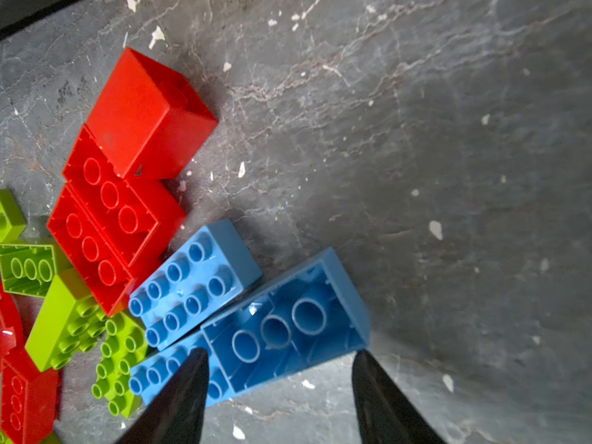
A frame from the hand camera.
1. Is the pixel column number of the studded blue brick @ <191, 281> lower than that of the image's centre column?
yes
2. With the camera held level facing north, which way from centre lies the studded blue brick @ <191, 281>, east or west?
west
